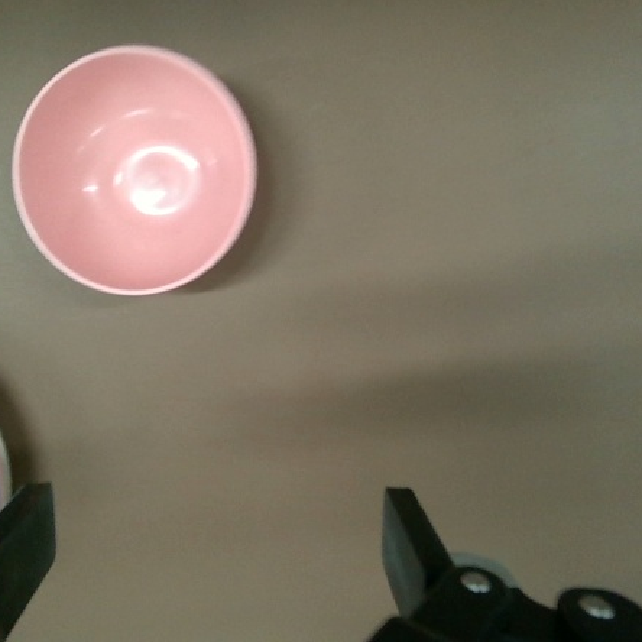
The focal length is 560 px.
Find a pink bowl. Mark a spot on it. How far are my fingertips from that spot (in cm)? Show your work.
Where the fingertips would meet: at (224, 500), depth ≈ 16.4 cm
Pink bowl: at (136, 168), depth ≈ 35.0 cm
Forward = object depth − fingertip depth = 35.0 − 16.4 = 18.6 cm
Right of the fingertips ≈ -6.7 cm
Down from the fingertips ≈ -14.0 cm
Distance = √(forward² + right² + down²) = √(18.6² + (-6.7)² + (-14.0)²) = 24.2 cm
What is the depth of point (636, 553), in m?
0.362
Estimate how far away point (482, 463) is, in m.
0.365
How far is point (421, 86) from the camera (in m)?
0.346
